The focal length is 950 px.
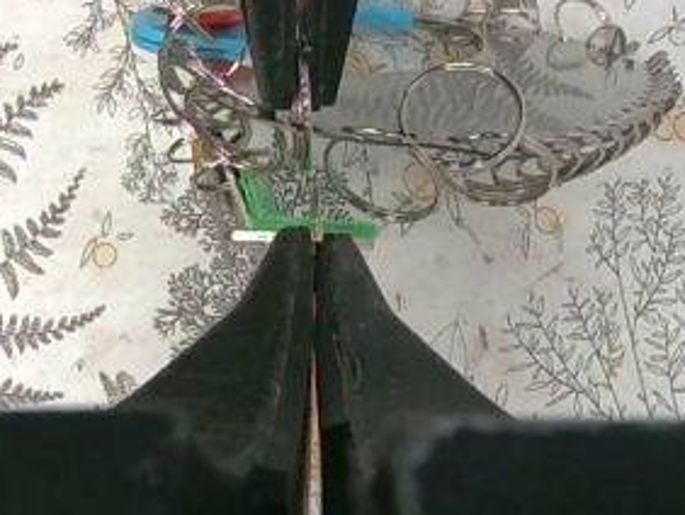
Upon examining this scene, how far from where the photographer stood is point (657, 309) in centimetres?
30.6

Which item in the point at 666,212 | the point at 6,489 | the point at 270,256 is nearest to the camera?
the point at 6,489

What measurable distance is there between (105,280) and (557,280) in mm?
140

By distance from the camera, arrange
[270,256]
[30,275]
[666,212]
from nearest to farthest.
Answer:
[270,256] < [30,275] < [666,212]

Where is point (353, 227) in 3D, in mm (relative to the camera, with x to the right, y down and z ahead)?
(3, -9, 284)

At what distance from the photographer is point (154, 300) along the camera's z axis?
0.291 metres

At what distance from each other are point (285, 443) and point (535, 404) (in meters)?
0.237

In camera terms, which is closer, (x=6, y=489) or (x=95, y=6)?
(x=6, y=489)

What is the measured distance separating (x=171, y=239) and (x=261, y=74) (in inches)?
5.68

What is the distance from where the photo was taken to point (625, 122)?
31.0 cm

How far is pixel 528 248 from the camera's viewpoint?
11.97 inches

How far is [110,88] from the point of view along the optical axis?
29.5 centimetres

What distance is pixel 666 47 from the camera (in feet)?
1.030

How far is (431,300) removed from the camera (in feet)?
0.983

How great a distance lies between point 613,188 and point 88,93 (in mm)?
170

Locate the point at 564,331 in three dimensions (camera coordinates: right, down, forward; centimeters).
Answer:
(6.9, 2.2, 30.3)

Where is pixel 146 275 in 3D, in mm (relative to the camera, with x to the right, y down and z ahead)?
(-60, 5, 292)

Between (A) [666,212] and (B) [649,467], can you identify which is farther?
(A) [666,212]

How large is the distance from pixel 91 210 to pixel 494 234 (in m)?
0.126

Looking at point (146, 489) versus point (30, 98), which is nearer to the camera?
point (146, 489)

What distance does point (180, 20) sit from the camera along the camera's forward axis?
0.293 metres

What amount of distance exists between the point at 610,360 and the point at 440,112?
0.308 feet

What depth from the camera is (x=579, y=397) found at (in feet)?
0.991
